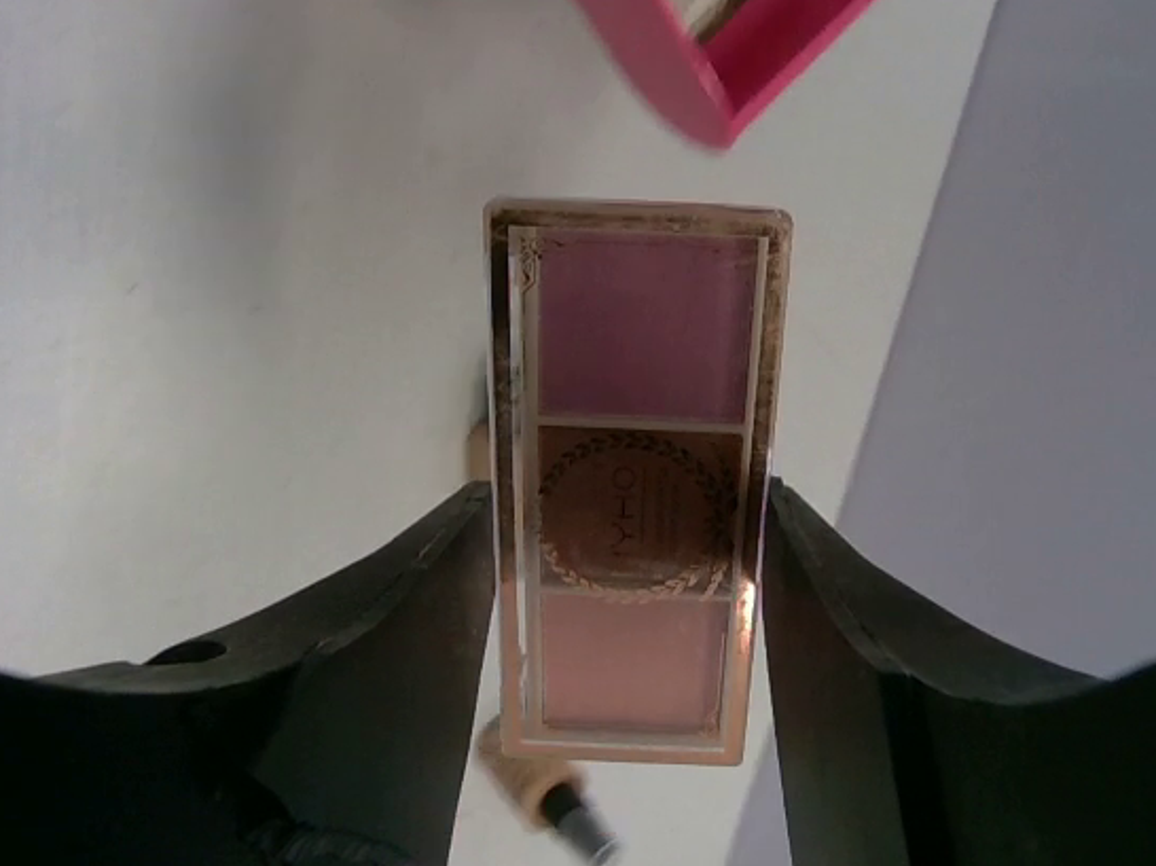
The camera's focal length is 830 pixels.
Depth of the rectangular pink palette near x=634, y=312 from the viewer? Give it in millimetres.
125
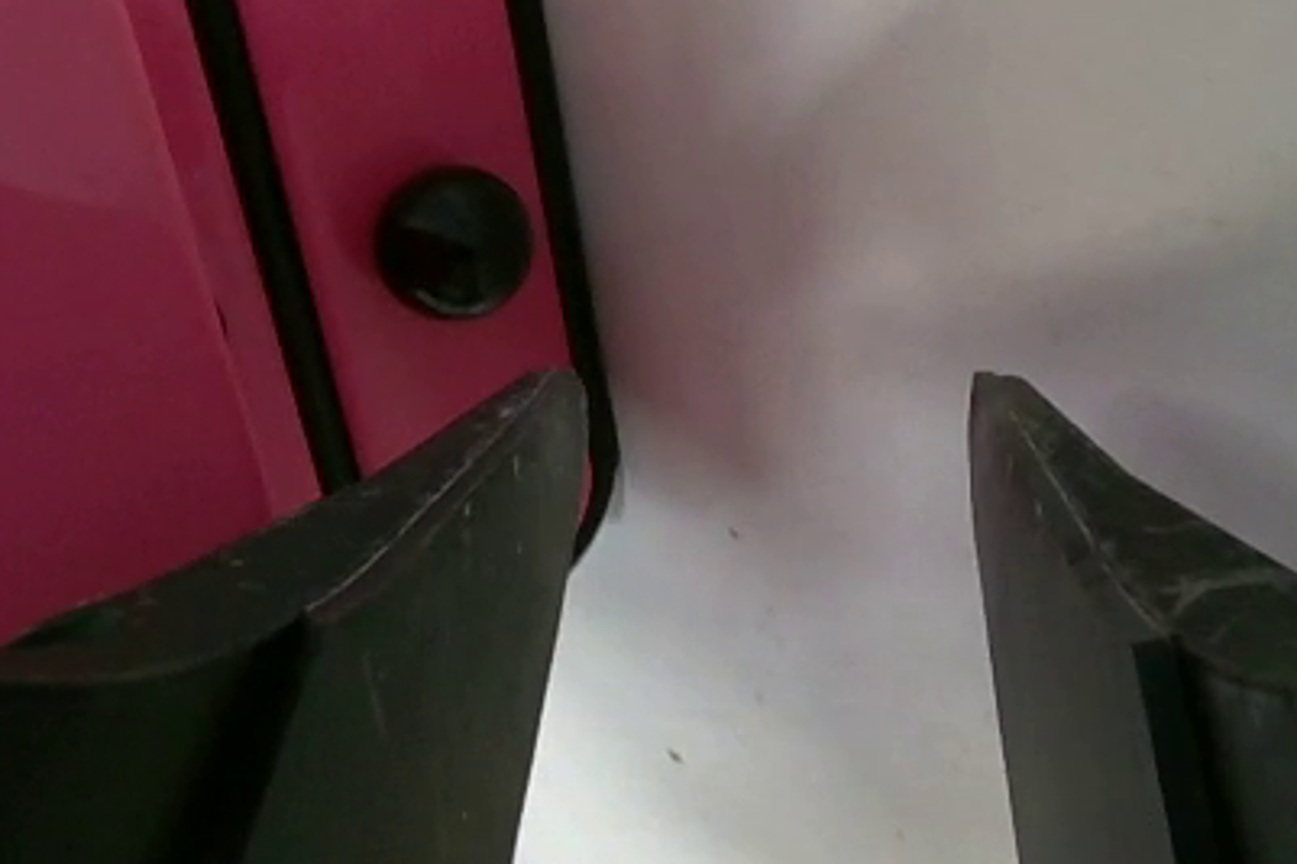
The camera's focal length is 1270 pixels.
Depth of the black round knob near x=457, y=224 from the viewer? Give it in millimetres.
250
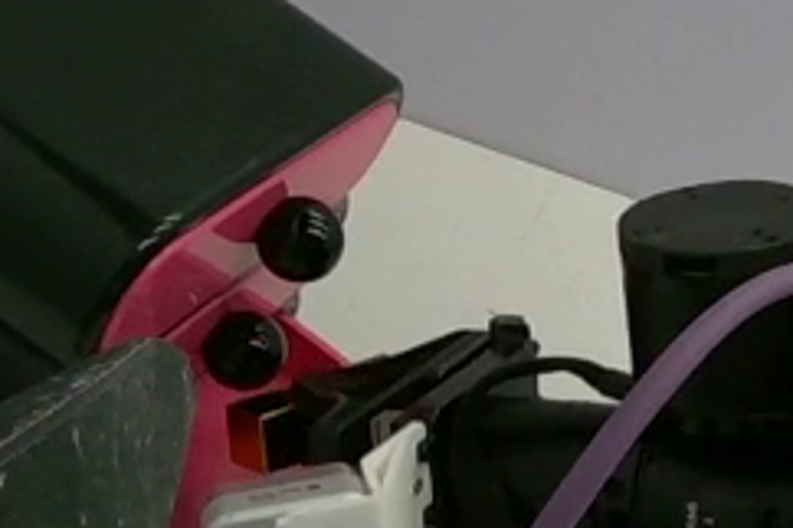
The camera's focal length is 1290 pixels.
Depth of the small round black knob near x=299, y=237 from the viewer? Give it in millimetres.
440
